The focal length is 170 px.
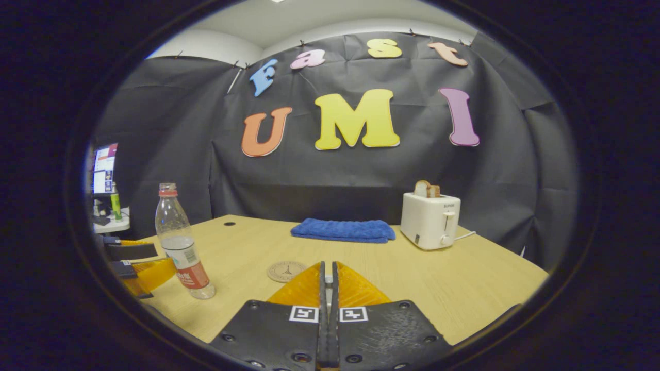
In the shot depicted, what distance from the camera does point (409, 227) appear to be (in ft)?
1.635

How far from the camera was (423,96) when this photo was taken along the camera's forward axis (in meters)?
0.546

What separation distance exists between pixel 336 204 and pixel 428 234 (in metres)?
0.415

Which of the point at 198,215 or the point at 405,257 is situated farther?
the point at 198,215

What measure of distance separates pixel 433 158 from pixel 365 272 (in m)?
0.541

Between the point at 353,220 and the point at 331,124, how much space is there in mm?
505

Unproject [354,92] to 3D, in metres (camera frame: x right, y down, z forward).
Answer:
(0.105, -0.533, 0.662)

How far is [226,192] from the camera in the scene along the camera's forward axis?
0.884 m

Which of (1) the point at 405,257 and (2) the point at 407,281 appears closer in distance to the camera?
(2) the point at 407,281

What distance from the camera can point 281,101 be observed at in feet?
2.620

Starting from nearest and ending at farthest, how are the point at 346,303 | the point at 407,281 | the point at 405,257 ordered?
the point at 346,303 → the point at 407,281 → the point at 405,257

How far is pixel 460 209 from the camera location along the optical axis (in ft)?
1.805

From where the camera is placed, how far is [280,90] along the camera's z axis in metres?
0.803

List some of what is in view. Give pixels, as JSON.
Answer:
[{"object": "bottle", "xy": [180, 242]}]

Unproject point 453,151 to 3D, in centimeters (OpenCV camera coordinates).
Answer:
(49.1, -17.5, 52.1)

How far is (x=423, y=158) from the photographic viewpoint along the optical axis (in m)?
0.576

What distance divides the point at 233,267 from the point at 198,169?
831mm

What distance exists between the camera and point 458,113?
468 millimetres
